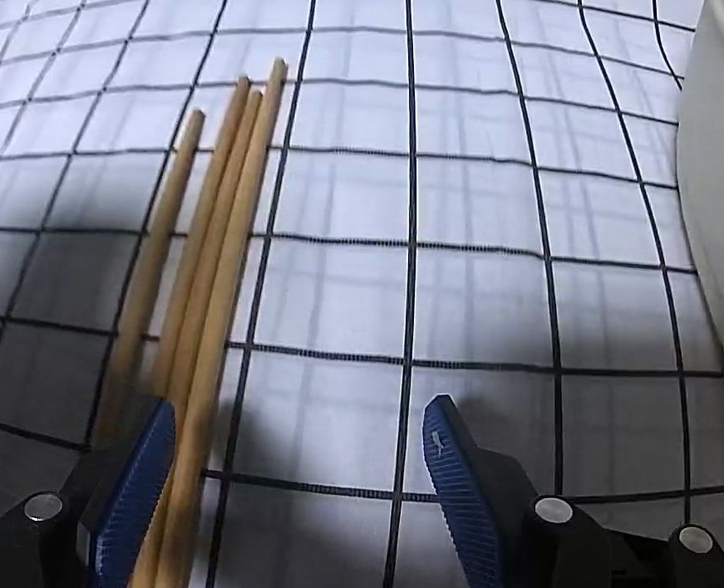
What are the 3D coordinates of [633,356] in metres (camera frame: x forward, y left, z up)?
(0.150, -0.090, -0.020)

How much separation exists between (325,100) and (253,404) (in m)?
0.125

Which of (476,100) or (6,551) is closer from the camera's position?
(6,551)

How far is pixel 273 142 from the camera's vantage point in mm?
187

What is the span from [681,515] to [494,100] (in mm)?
170

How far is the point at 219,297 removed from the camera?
15.6 centimetres

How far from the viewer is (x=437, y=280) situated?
0.162m

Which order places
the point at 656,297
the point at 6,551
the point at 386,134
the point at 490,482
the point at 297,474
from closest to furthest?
the point at 6,551, the point at 490,482, the point at 297,474, the point at 656,297, the point at 386,134

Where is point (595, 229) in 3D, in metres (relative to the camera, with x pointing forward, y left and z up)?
(0.171, -0.085, 0.023)

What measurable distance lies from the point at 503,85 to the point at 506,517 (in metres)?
0.180

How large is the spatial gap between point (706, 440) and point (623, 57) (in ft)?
0.607

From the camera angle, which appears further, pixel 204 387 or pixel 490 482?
pixel 204 387

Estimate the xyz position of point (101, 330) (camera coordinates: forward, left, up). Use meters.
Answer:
(0.153, 0.086, -0.012)

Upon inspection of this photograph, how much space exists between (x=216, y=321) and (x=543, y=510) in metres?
0.110

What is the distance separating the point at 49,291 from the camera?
0.524 feet

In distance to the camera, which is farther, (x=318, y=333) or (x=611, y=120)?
(x=611, y=120)

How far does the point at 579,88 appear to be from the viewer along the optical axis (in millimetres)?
204

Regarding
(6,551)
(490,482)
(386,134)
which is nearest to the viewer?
(6,551)

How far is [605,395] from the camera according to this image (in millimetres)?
145

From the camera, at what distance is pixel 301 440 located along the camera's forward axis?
13.9 centimetres

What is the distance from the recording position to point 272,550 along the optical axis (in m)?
0.125

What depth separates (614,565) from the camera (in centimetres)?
7.0

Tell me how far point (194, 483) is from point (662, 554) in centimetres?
11.7
